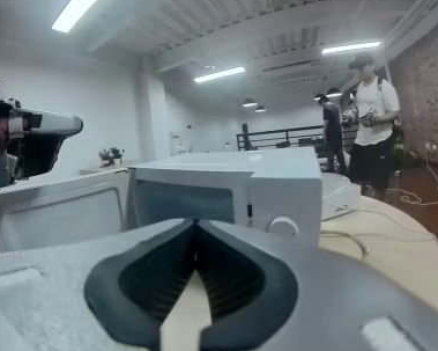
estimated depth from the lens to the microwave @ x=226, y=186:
1 foot
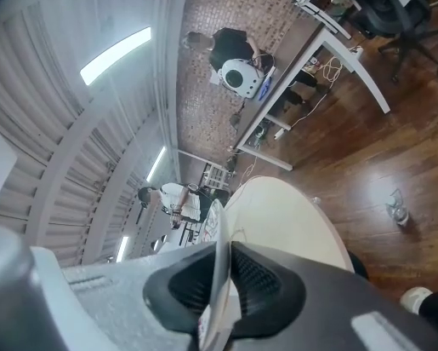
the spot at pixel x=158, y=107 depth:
9 feet
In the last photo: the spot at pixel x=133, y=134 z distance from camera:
8 feet
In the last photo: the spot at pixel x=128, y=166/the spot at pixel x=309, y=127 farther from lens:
the spot at pixel x=128, y=166
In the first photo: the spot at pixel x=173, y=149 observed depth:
13 feet
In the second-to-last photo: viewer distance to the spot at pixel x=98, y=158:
8 feet
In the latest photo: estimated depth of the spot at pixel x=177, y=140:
16 feet
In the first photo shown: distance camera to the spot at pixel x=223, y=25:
8 feet
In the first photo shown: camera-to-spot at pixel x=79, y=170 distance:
7 feet
